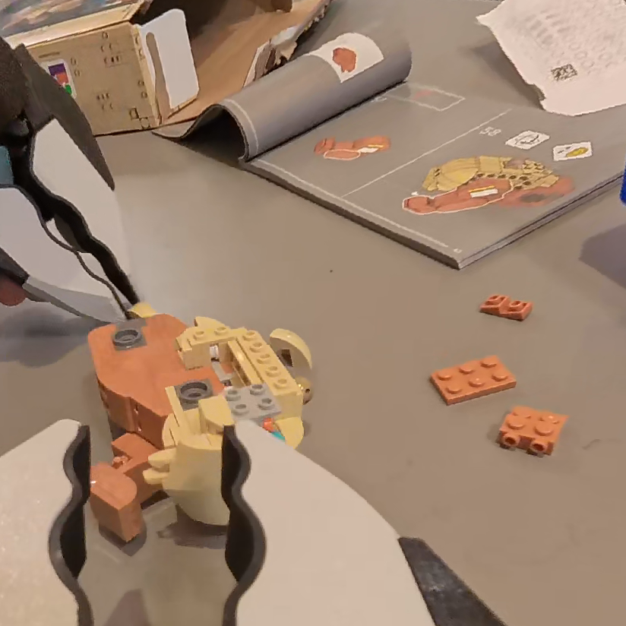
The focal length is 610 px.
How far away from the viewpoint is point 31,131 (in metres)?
0.29

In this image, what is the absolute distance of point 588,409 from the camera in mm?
233

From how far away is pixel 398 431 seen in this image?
23.3 centimetres

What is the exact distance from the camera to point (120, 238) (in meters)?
0.31

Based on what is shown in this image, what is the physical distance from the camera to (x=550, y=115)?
0.41 metres
